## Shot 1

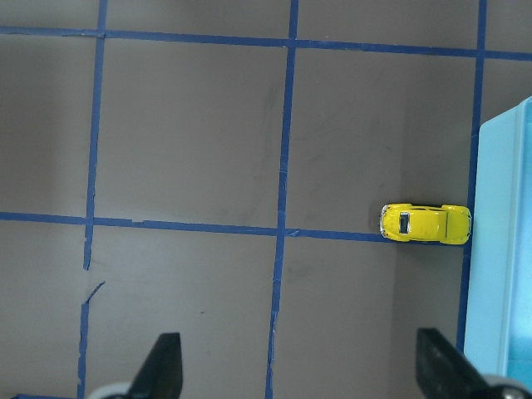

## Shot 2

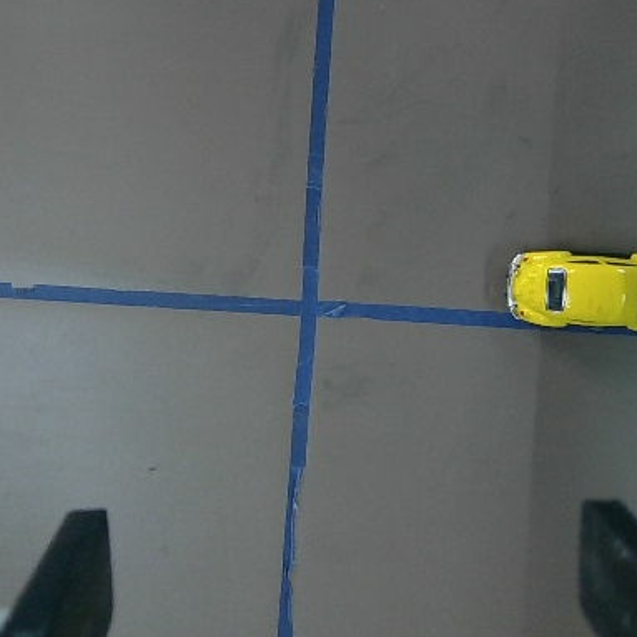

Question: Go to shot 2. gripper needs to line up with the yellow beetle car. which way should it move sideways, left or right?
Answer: right

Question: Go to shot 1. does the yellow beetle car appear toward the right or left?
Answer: right

